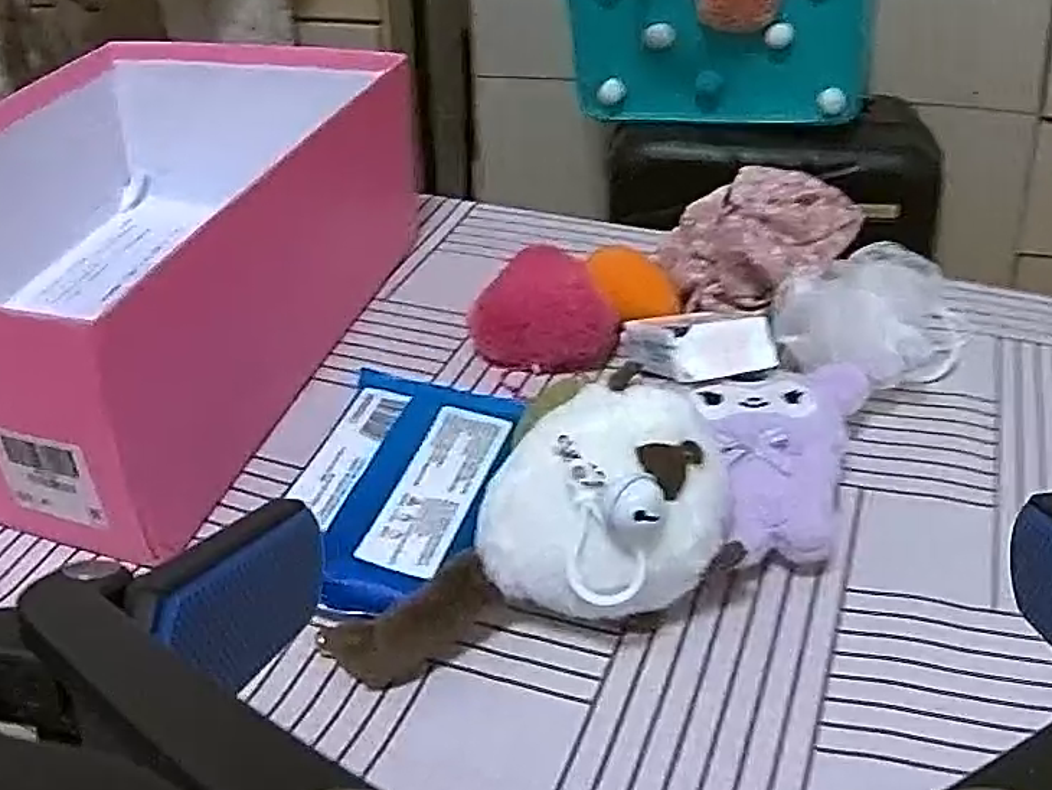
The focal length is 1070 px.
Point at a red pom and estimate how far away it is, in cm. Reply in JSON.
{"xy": [538, 316], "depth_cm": 46.3}
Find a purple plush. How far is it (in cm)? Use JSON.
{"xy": [778, 427], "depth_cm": 39.0}
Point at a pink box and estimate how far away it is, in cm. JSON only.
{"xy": [146, 160], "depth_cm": 57.7}
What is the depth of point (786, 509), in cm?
36.3
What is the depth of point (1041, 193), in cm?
122.0
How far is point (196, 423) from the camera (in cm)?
37.1
